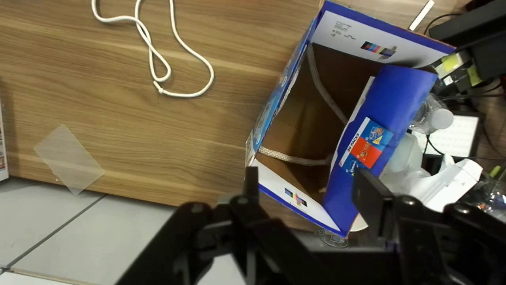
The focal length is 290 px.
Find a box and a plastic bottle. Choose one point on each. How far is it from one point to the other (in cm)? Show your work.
Box: pixel (368, 52), depth ≈ 37.5 cm
Plastic bottle: pixel (433, 119), depth ≈ 39.3 cm
Gap in the image plane ≈ 12.7 cm
Depth gap = 39.3 − 37.5 = 1.8 cm
Straight-line distance = √(gap in the image plane² + depth gap²) = √(12.7² + 1.8²) = 12.8 cm
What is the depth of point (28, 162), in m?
0.638
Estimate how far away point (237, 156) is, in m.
0.622
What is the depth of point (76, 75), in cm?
59.2
